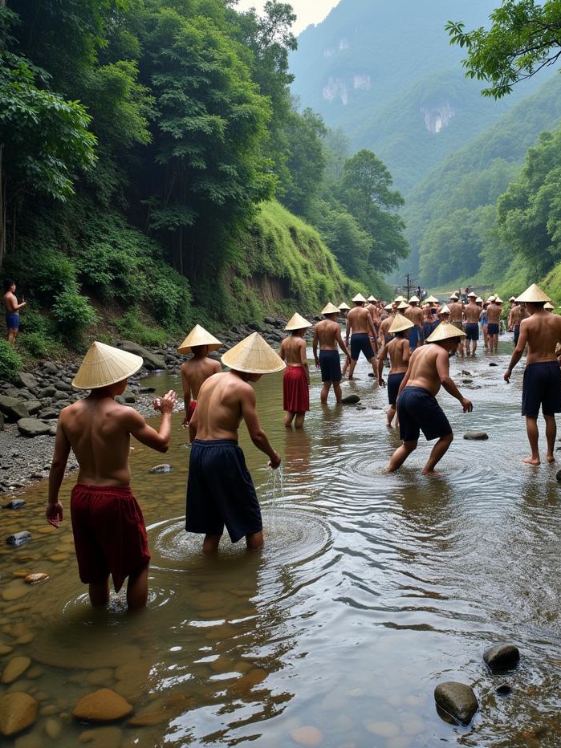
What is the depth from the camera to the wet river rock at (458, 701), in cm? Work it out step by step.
Opposite edges: (434, 703), (478, 703)
Real size across the line of sight ≈ 23.7 cm
Apparent size = 478 - 434 = 44 px
Focal length ≈ 580 px
Distance = focal length × real size / apparent size = 580 × 23.7 / 44 = 312.4 cm
